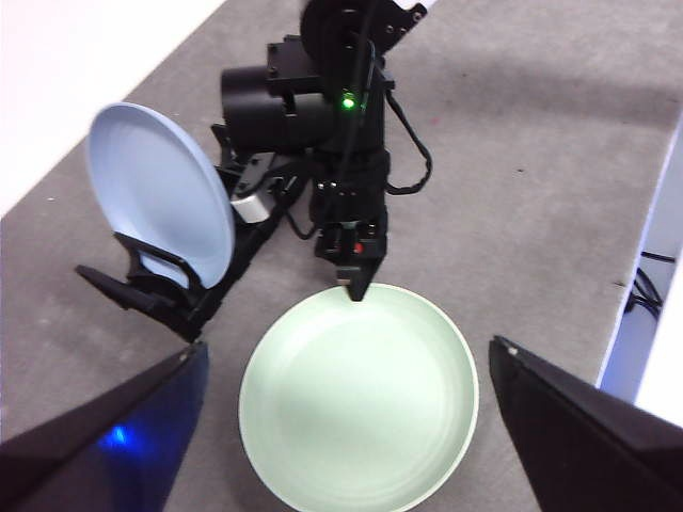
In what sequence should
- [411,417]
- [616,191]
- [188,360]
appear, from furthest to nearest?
[616,191] → [411,417] → [188,360]

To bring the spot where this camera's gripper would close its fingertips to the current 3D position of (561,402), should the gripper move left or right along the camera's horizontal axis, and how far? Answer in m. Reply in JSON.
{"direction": "right", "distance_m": 0.041}

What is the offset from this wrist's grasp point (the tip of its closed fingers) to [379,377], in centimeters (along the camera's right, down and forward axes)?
(2.5, 7.5, 29.6)

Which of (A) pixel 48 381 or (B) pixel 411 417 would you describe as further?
(A) pixel 48 381

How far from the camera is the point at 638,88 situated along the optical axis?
54.7 cm

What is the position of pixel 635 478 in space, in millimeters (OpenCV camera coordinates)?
(45, 35, 77)

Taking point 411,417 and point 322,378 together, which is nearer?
point 411,417

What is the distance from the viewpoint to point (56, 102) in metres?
0.719

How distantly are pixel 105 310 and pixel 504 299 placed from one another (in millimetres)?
435

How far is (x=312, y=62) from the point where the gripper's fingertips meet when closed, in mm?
260

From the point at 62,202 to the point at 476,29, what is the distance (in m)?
0.628

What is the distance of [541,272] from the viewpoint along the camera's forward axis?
45.0cm

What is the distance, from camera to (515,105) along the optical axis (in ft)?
1.893

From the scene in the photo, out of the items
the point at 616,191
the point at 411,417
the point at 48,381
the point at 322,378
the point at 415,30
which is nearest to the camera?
the point at 411,417

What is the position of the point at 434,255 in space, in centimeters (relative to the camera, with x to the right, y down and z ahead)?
(8.6, -0.1, 48.7)

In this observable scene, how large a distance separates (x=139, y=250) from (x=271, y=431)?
23.3cm

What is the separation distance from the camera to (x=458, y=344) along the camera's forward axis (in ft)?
1.313

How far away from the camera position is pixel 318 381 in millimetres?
432

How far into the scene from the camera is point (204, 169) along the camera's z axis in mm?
427

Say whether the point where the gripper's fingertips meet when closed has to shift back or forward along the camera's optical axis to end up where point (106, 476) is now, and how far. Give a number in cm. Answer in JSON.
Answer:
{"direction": "back", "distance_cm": 3.8}

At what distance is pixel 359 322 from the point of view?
452 mm

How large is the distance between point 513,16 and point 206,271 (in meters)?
0.539

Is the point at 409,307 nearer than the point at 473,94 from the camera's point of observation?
Yes

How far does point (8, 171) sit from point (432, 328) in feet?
2.123

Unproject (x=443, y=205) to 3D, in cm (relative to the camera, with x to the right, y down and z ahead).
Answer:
(10.1, -5.5, 52.0)

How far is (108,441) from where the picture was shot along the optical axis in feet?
0.279

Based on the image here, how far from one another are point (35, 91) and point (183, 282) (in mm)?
412
